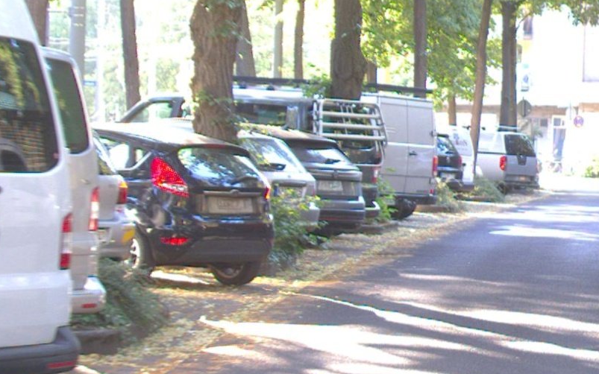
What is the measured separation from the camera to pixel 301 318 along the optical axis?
68.5ft

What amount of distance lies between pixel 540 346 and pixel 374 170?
15206mm

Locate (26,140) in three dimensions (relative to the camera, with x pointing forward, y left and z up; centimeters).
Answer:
(1206, 128, 22)

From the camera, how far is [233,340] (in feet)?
60.7

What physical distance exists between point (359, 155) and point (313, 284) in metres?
8.22

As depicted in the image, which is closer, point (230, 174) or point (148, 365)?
point (148, 365)

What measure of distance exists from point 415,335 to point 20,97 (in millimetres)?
7512

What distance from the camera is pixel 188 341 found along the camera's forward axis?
18.3 metres

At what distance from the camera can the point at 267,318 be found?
2074cm

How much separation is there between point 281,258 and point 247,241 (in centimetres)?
50

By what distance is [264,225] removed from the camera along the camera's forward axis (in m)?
23.8

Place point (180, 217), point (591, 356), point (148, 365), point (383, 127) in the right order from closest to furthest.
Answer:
point (148, 365), point (591, 356), point (180, 217), point (383, 127)

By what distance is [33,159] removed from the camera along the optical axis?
473 inches

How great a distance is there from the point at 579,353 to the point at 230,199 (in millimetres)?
6264

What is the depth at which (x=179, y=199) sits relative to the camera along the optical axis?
77.0ft

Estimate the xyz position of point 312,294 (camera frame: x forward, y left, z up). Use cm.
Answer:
(2388, -12, -100)

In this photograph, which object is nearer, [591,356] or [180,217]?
[591,356]

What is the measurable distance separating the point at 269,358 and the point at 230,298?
5566 mm

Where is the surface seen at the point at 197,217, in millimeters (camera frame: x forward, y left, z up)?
(23421, 932, -276)

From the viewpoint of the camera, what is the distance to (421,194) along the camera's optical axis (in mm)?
41948

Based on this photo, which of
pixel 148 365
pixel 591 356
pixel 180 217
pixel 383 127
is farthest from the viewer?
pixel 383 127

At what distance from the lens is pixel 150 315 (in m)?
17.7
